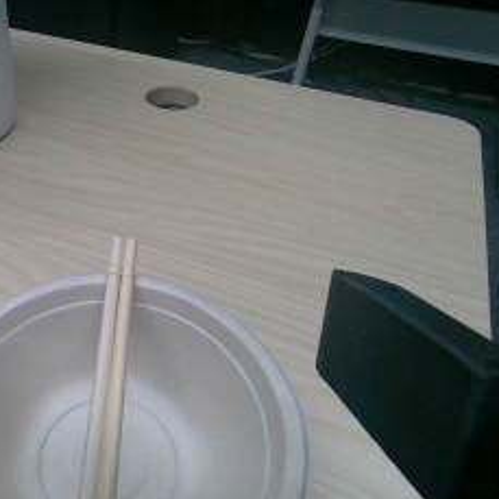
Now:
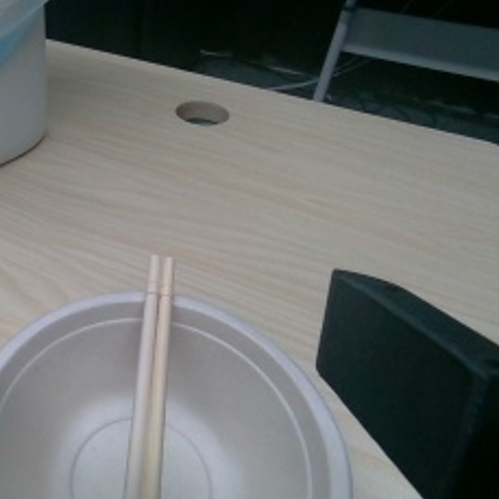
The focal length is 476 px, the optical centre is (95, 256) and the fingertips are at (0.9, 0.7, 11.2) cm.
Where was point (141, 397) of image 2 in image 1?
[101, 380]
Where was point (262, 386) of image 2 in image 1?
[223, 361]
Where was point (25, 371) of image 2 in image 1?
out of view
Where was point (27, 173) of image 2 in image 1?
out of view
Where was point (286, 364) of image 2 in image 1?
[247, 339]
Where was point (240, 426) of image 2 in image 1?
[205, 401]
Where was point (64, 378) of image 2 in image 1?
[28, 361]
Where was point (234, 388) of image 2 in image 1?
[197, 365]
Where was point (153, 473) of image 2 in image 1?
[111, 459]
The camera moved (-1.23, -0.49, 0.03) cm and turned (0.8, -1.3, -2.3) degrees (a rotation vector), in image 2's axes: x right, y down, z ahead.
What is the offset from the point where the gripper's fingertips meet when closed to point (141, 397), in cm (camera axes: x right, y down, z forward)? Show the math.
Same point in image 1: (101, 380)
Lens distortion: small
Without the rotation = (101, 380) rotated by (-0.8, 1.3, 2.3) degrees = (107, 388)
Shift in x = 107 - 141 = -34 px
Pixels from centre = 107 - 95 = 12 px
Depth = (focal length * move right - pixels from centre * move ahead) / shift = (476 * (-1.23) - 12 * 0.03) / (-34) = (-585.48 - 0.36) / (-34) = -585.84 / (-34) = 17.2 cm
Right of the camera = (x - centre x) * depth / focal length = (141 - 95) * 17.2 / 476 = 1.7 cm
Down from the camera = (y - centre y) * depth / focal length = (397 - 256) * 17.2 / 476 = 5.1 cm
Offset = (right, down, depth) - fingertips = (1.7, 5.1, 17.2) - (0.9, 0.7, 11.2) = (0.8, 4.4, 6.0) cm
Between the fingers? no
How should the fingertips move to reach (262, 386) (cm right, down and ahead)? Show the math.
Same point in image 1: (223, 361)
Lens distortion: small
Without the rotation = (223, 361) rotated by (-0.8, 1.3, 2.3) degrees = (231, 374)
Shift in x = 231 - 262 = -31 px
Pixels from centre = 231 - 95 = 136 px
Depth = (focal length * move right - pixels from centre * move ahead) / shift = (476 * (-1.23) - 136 * 0.03) / (-31) = (-585.48 - 4.08) / (-31) = -589.56 / (-31) = 19.0 cm
Right of the camera = (x - centre x) * depth / focal length = (262 - 95) * 19.0 / 476 = 6.7 cm
Down from the camera = (y - centre y) * depth / focal length = (386 - 256) * 19.0 / 476 = 5.2 cm
Offset = (right, down, depth) - fingertips = (6.7, 5.2, 19.0) - (0.9, 0.7, 11.2) = (5.8, 4.5, 7.8) cm
Between the fingers? no
